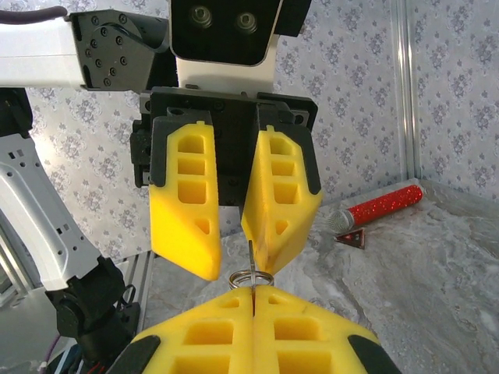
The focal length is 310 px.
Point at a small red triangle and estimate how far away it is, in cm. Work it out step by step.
Location: (354, 239)
Edge pixels: (335, 238), (364, 238)
Apparent span = 364 - 335 = 29 px
Real span ≈ 5.5 cm
Depth = focal length × real span / apparent span = 310 × 5.5 / 29 = 58.8 cm
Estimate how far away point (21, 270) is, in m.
0.686
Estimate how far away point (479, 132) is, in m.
0.638
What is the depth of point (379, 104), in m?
0.795
